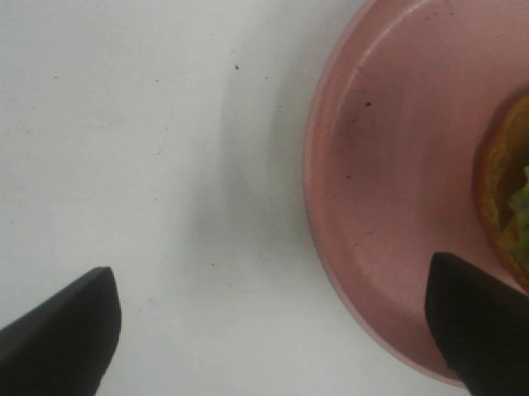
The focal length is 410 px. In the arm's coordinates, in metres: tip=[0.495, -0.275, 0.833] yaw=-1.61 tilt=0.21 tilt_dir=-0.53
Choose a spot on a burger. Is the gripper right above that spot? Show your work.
Burger: at (506, 199)
Where the gripper would land: (243, 217)
Offset right in the image ~ 0.129 m
Offset up in the image ~ 0.010 m
Image right, in the arm's axes = (cos(yaw), sin(yaw)) = (cos(-1.61), sin(-1.61)) = (-0.039, -0.999)
Image up, in the arm's axes = (-sin(yaw), cos(yaw)) = (0.999, -0.039)
Move = offset right * image right + offset up * image up = 0.129 * (-0.039, -0.999) + 0.010 * (0.999, -0.039) = (0.005, -0.129) m
New position = tip + move = (0.495, -0.275) + (0.005, -0.129) = (0.500, -0.404) m
Distance to move = sqrt(0.005**2 + (-0.129)**2) = 0.129 m
Lined up (within 0.02 m)? 0.129 >= 0.02, so no
